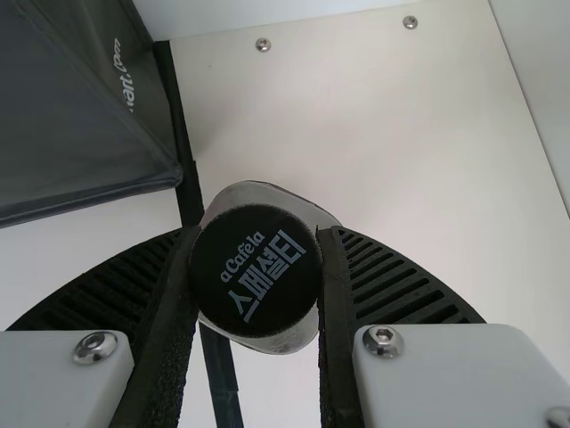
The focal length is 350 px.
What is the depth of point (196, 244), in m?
0.096
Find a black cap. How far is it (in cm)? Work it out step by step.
Location: (256, 256)
Endpoints: (190, 271), (321, 271)
Size in the image = 321 - 190 = 131 px
True size ~ 3.6 cm
Distance from the camera = focal length * true size / size in the image = 350 * 3.6 / 131 = 9.6 cm
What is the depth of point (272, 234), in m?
0.095
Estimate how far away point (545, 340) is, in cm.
27.7
